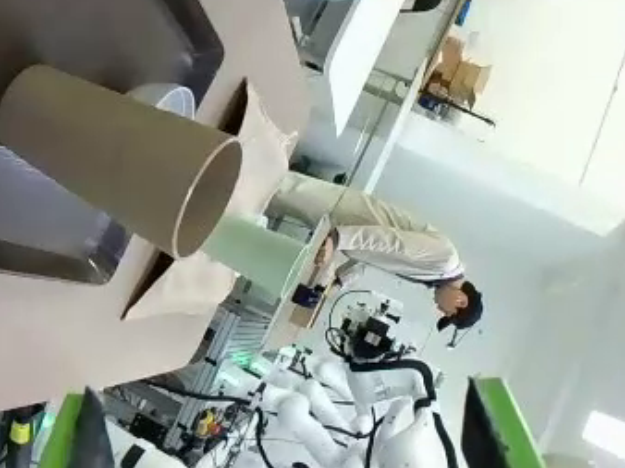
### From this photo, how wide is the tan cup? A rough figure will do.
72 mm

